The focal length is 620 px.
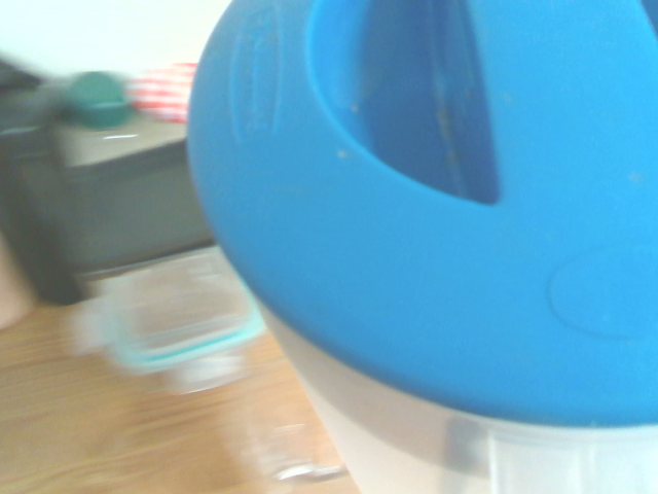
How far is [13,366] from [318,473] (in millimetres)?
263

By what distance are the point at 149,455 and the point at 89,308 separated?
0.160 m

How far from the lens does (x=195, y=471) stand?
0.456 metres

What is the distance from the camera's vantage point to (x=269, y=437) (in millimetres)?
478

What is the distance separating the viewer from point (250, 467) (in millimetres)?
460

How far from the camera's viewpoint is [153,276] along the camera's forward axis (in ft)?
1.943

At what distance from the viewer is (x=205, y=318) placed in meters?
0.555

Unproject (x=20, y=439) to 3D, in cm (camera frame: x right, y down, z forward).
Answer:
(-23.1, 14.8, 46.8)

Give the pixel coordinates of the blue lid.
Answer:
(432, 206)

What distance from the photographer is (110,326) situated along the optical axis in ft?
1.796

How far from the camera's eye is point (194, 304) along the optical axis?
0.568 meters

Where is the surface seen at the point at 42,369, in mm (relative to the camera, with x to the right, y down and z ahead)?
(-234, 104, 511)

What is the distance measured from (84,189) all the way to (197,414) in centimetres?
24.2

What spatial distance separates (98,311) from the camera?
55.9cm

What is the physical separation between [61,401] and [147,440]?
0.259 ft
